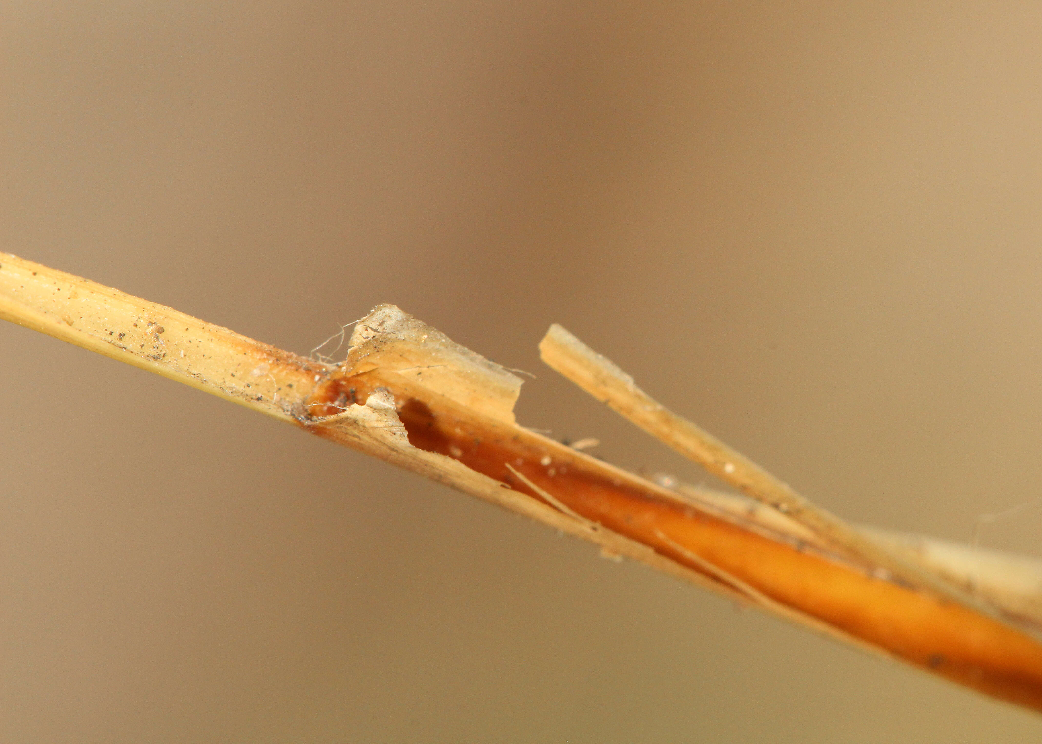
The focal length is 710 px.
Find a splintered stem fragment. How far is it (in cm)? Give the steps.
Position in the image: (720, 455)
Edges: (542, 343), (970, 599)
Size in the image = √((970 − 542)² + (599 − 343)²) = 499 px
Actual size ≈ 1.0 cm
Depth = focal length × actual size / size in the image = 710 × 1.0 / 499 = 1.4 cm
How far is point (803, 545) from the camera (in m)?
0.015
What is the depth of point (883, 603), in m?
0.014
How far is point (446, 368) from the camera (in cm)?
1.4
